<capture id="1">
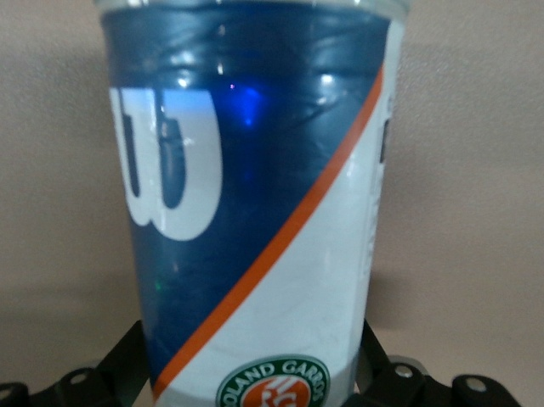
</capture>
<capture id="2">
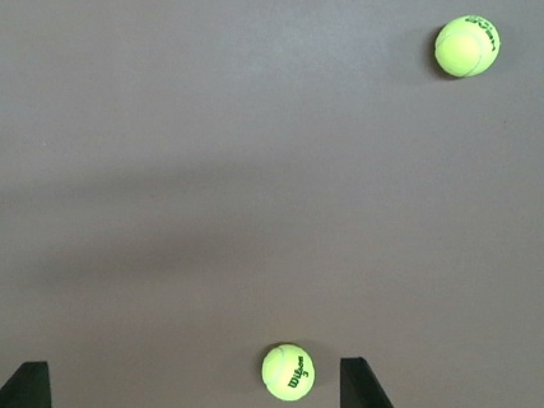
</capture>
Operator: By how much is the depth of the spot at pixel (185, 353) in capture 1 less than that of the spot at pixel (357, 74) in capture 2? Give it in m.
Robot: 0.514 m
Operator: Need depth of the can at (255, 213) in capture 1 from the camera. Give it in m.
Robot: about 0.078 m
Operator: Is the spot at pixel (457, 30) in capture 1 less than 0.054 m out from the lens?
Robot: no
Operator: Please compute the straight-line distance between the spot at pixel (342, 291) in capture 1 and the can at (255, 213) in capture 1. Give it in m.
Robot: about 0.037 m
